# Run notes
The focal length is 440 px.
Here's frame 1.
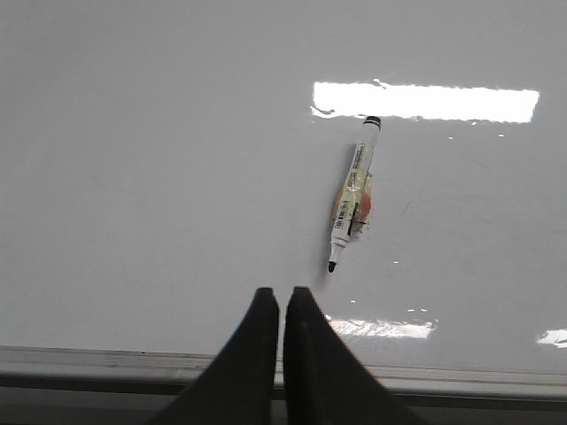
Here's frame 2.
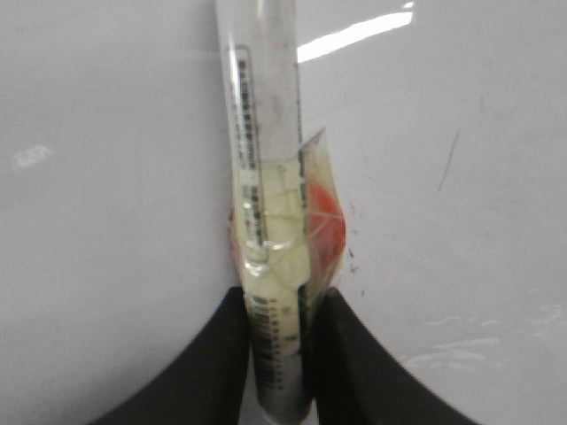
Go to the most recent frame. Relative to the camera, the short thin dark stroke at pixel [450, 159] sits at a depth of 11.5 cm.
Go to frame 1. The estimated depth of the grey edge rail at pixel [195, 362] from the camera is 32.0 cm.
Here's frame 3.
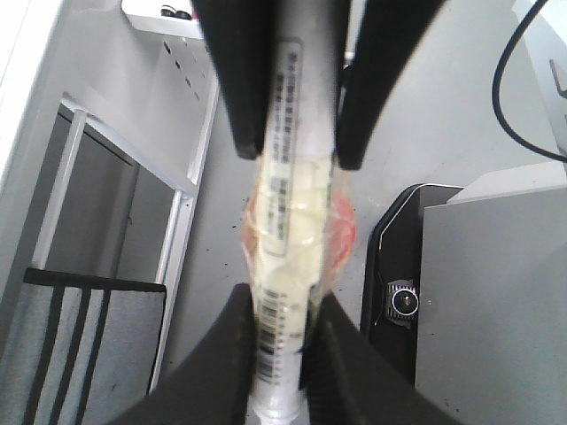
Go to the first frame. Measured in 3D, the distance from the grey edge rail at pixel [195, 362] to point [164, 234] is 10.1 cm.
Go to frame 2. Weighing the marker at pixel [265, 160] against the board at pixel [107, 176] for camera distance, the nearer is the marker.
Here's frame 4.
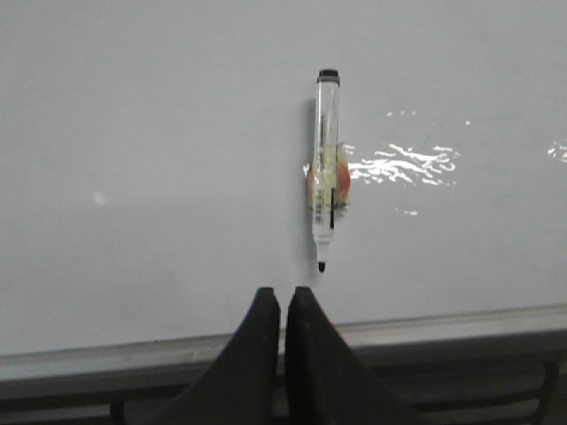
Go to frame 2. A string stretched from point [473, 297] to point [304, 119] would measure 7.2 cm.
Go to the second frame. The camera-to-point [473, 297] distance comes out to 12.7 cm.
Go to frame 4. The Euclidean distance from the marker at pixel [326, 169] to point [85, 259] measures 17.9 cm.
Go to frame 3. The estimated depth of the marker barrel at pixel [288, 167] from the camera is 8.5 cm.
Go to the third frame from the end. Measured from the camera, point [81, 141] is 10.5 cm away.
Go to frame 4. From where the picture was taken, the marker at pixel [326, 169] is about 28.4 cm away.
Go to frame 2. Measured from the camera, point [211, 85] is 10.4 cm away.
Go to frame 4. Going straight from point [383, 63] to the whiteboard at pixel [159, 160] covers 17.1 cm.
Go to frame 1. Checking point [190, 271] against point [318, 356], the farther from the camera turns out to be point [190, 271].
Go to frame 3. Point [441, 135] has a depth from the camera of 106.5 cm.
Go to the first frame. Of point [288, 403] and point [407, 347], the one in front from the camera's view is point [288, 403].
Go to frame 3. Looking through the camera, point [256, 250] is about 9.5 cm away.
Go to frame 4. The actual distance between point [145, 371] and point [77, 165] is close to 15.1 cm.
